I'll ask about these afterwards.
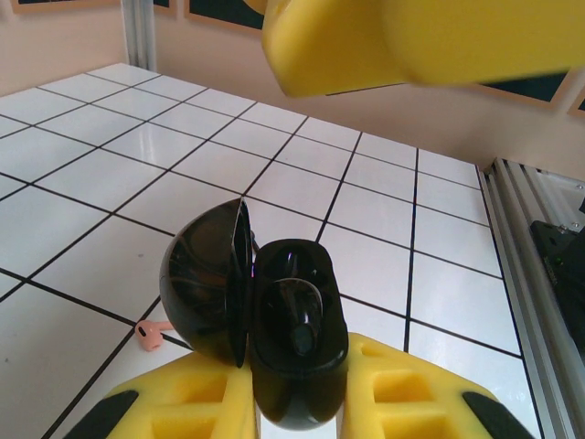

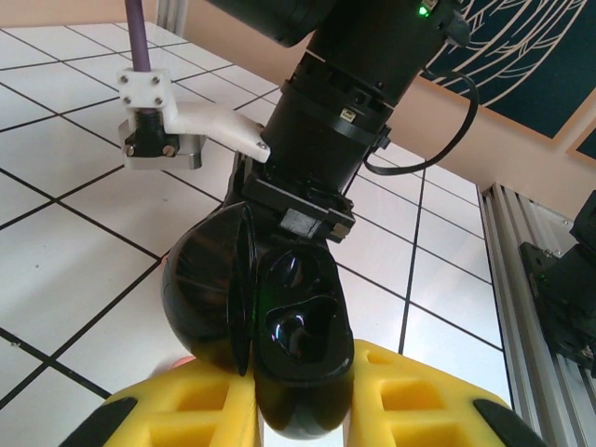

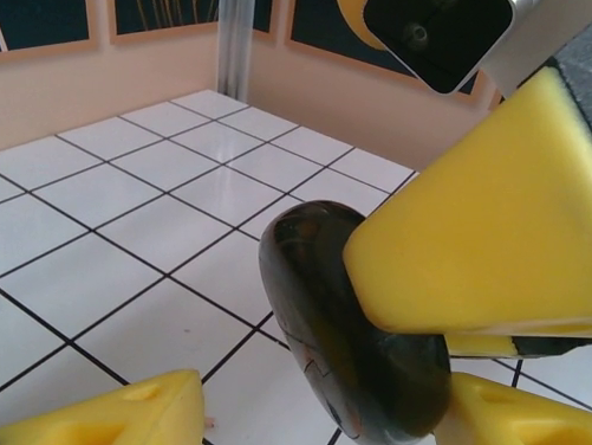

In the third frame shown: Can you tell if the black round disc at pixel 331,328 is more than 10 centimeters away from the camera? no
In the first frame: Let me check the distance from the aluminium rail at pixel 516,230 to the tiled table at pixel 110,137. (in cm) The estimated distance from the tiled table at pixel 110,137 to the aluminium rail at pixel 516,230 is 55.1 centimeters.
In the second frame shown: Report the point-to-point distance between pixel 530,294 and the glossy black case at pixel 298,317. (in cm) In the real scene, pixel 530,294 and the glossy black case at pixel 298,317 are separated by 45.6 centimeters, point to point.
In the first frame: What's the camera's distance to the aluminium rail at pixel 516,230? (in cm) Along the camera's viewing axis, the aluminium rail at pixel 516,230 is 47.1 centimeters out.
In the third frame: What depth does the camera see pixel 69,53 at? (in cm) The camera's distance to pixel 69,53 comes out to 58.8 centimeters.
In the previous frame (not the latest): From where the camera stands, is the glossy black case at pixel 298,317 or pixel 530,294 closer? Between the glossy black case at pixel 298,317 and pixel 530,294, the lens is nearest to the glossy black case at pixel 298,317.
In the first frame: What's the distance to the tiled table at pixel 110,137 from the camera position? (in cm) The tiled table at pixel 110,137 appears at a camera distance of 47.7 centimeters.
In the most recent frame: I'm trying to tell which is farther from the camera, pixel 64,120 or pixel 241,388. As for pixel 64,120 and pixel 241,388, the farther away is pixel 64,120.
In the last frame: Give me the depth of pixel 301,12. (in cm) In camera coordinates, pixel 301,12 has a depth of 74.7 centimeters.
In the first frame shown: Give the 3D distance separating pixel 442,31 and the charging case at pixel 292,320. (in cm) Measured in 3D, the distance from pixel 442,31 to the charging case at pixel 292,320 is 5.2 centimeters.
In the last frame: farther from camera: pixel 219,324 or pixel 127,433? Of pixel 219,324 and pixel 127,433, the more remote from the camera is pixel 219,324.
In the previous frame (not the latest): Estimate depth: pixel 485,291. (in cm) The camera sees pixel 485,291 at a depth of 40.6 centimeters.
